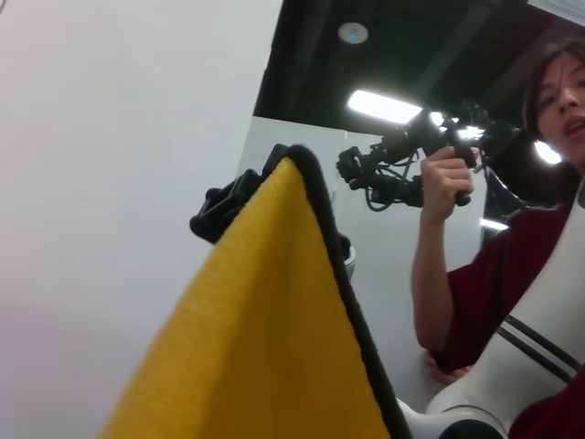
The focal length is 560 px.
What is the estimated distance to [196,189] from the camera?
0.808 m

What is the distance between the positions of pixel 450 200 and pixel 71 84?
0.567 m

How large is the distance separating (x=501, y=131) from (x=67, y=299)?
92.3cm

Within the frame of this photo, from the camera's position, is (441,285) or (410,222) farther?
(410,222)

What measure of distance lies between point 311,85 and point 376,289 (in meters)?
2.081

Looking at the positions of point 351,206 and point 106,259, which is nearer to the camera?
point 106,259

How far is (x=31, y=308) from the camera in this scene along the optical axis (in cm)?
71.5

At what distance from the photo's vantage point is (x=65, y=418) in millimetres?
700

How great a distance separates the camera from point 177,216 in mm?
793

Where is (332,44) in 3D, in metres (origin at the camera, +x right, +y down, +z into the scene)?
(0.260, -1.008, 3.172)

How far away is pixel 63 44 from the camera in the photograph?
79.9 cm

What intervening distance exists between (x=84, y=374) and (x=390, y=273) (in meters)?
0.803

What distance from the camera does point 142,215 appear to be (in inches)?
30.71

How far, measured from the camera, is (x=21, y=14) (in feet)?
2.597

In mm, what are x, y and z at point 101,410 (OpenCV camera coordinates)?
(-234, 239, 714)

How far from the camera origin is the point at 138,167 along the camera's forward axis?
79.2 cm

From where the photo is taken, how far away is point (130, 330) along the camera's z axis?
74.3 cm

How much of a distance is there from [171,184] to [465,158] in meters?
0.435

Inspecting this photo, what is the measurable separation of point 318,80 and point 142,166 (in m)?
2.530

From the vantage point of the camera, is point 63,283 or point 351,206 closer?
point 63,283

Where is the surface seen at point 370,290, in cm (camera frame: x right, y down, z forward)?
(20.0, 16.2, 131.8)
